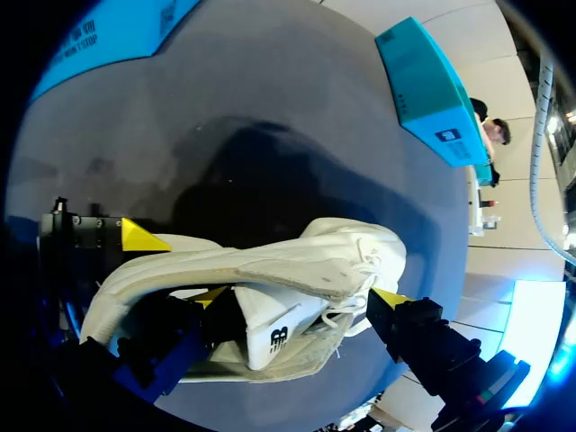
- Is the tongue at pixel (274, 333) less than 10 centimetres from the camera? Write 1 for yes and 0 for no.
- 1
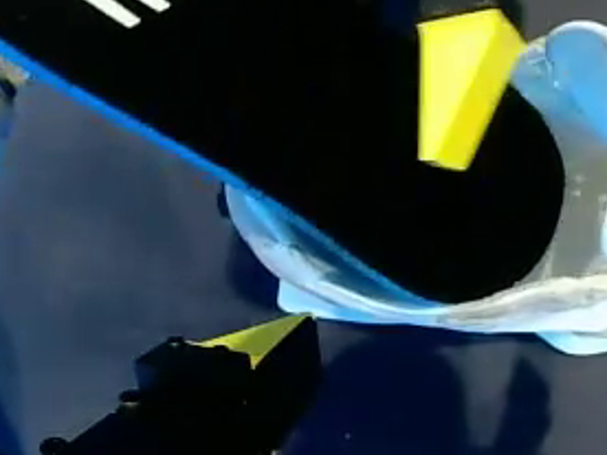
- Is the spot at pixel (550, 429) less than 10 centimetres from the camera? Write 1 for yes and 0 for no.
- 0
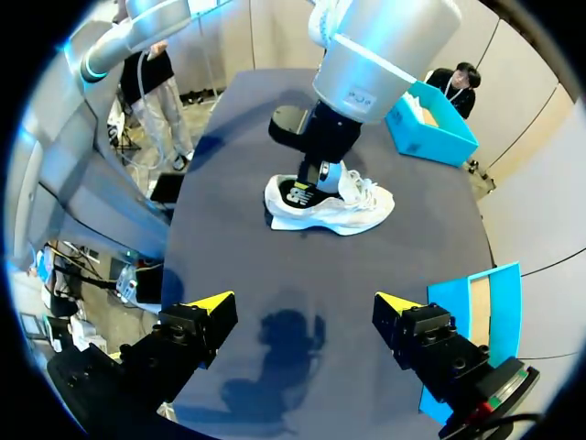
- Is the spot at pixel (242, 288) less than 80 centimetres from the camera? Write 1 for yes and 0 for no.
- 1
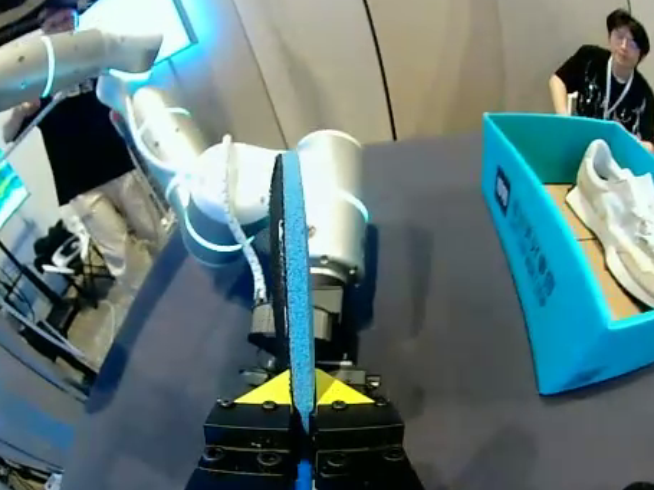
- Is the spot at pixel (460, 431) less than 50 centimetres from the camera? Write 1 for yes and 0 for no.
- 1
